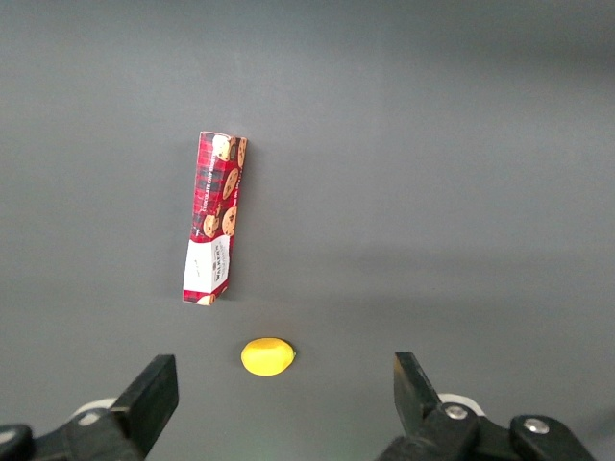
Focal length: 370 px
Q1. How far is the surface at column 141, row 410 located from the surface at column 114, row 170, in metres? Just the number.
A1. 0.512

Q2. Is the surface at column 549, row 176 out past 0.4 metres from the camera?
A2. yes

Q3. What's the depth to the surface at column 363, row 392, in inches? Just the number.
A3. 24.9

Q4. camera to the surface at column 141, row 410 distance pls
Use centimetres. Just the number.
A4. 11.1

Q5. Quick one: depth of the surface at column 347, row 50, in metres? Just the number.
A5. 0.513

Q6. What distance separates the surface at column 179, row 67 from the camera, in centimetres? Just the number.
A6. 51.4

